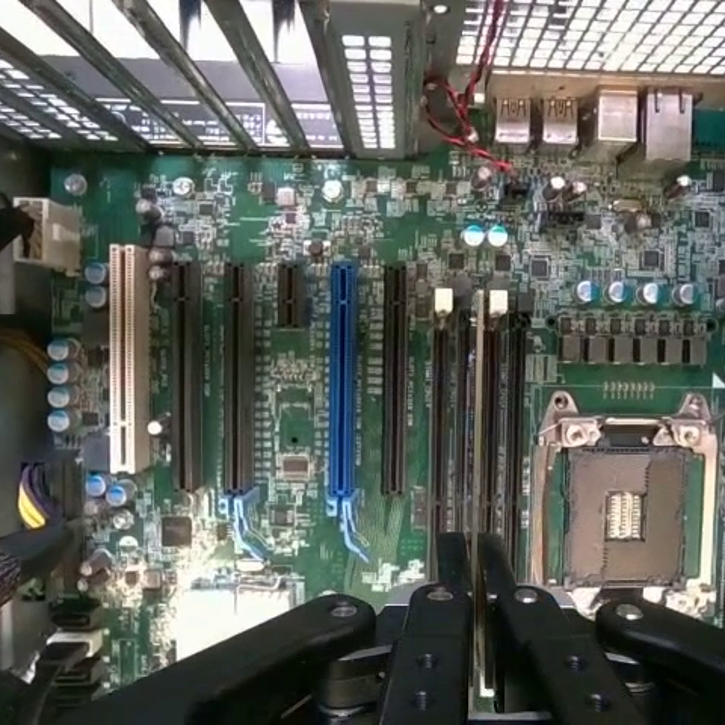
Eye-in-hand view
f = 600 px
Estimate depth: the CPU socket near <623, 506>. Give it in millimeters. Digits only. 244
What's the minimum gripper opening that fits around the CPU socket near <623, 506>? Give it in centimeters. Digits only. 4.8
